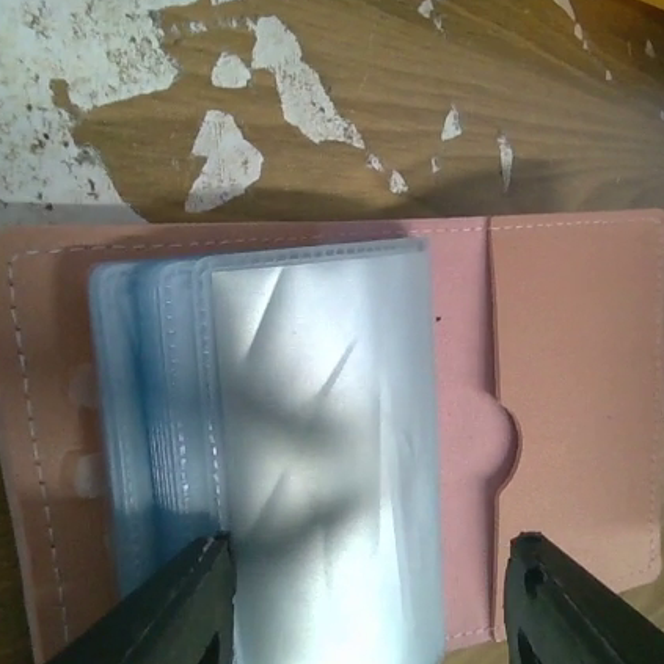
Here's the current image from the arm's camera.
**The pink card holder at (548,300) is the target. How far do I shift sideways and vertically to align?**
right by 1.6 in, up by 0.9 in

**Give the along-axis distance from the fingertip plane to the pink card holder at (548,300).**
2.4 in

